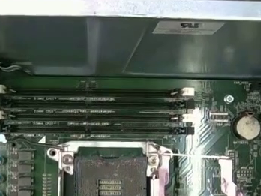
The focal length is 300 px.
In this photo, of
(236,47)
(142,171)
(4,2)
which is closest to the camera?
(4,2)

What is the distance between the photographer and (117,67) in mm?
224

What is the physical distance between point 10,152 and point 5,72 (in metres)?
0.065

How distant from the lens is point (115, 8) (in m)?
0.101

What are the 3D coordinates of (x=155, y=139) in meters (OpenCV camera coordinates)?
(0.020, 0.034, 0.249)

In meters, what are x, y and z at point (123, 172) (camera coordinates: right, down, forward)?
(-0.006, 0.061, 0.240)

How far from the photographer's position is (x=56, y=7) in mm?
98

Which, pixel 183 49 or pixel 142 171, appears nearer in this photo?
pixel 183 49

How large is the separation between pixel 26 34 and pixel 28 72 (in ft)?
0.290

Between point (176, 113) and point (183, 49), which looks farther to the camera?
point (176, 113)

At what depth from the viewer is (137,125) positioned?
0.810 ft

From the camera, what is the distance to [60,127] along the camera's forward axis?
0.239 m

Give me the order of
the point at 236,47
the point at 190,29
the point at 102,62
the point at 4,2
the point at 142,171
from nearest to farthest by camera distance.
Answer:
the point at 4,2 < the point at 190,29 < the point at 236,47 < the point at 102,62 < the point at 142,171

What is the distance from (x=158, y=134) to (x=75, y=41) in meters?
0.117

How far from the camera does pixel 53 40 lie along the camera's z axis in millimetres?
165

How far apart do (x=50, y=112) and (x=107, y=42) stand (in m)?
0.099

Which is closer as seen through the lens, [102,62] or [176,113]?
[102,62]

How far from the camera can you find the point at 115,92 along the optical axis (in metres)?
0.248

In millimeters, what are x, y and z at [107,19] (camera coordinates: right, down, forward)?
(-8, -27, 105)

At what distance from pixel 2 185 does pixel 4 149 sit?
30mm

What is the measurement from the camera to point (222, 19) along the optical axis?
0.107 metres

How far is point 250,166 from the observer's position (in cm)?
25.8

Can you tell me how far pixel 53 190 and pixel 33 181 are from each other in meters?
0.018
